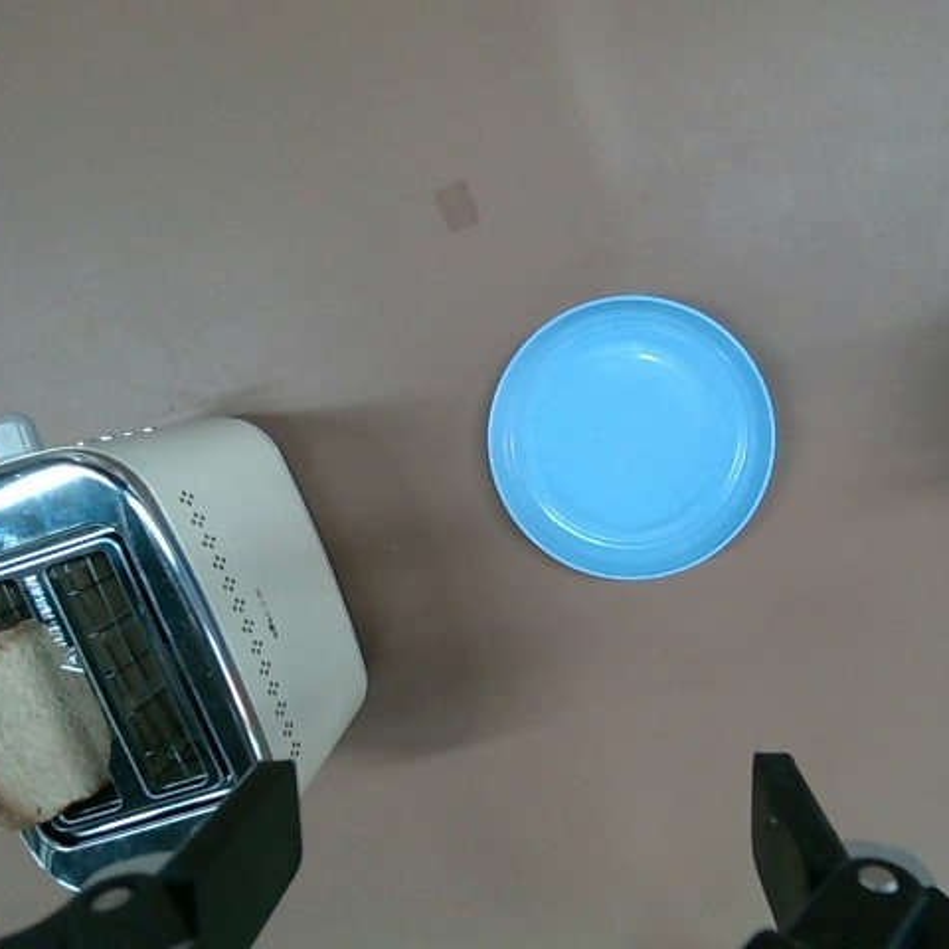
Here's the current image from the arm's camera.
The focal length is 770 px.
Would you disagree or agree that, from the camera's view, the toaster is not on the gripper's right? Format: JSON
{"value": "agree"}

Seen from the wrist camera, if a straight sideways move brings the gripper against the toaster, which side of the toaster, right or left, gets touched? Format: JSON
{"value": "right"}

